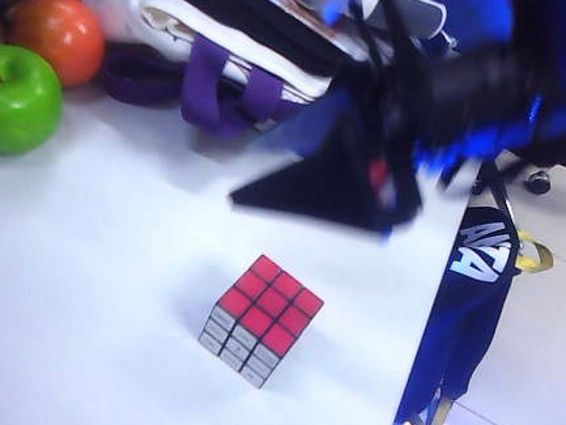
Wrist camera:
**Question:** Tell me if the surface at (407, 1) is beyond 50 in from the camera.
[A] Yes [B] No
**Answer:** B

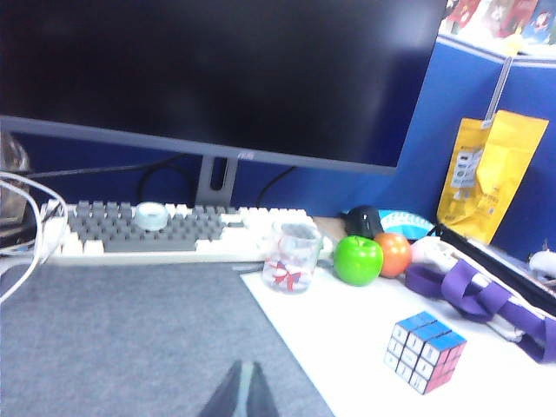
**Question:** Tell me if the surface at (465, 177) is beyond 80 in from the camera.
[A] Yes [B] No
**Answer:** B

